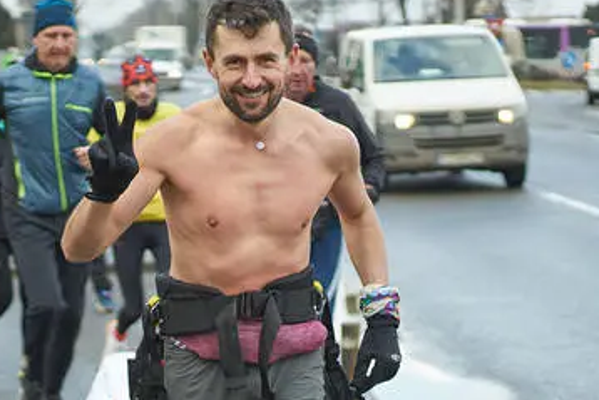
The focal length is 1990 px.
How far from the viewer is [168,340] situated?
5281 mm

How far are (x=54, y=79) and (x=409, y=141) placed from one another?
1502 centimetres

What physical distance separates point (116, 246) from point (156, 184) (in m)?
5.71

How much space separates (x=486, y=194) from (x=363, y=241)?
18270 millimetres

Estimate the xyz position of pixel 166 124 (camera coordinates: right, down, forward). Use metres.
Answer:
(-0.36, -0.20, 5.31)

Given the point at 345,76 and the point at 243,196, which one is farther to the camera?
the point at 345,76

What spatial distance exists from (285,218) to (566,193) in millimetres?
18686

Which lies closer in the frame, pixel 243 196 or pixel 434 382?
pixel 243 196

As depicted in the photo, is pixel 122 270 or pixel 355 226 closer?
pixel 355 226

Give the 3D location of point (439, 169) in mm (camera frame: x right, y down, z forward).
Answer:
(1686, -363, 24141)

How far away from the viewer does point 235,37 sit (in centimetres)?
512

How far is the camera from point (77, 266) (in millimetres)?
9599

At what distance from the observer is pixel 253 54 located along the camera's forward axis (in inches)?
202

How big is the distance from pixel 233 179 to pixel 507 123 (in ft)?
61.8

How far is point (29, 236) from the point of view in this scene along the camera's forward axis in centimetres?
931

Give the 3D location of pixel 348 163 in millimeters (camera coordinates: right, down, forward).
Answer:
(136, -101, 5490)

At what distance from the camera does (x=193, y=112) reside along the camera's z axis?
5378 millimetres

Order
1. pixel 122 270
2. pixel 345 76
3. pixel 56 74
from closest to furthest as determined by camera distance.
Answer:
pixel 56 74 < pixel 122 270 < pixel 345 76

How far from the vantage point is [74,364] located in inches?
466

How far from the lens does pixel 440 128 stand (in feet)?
78.6

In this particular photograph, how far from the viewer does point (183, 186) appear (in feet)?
17.3

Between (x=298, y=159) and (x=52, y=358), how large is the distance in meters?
4.37

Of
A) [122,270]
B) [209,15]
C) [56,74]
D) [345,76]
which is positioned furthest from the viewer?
[345,76]
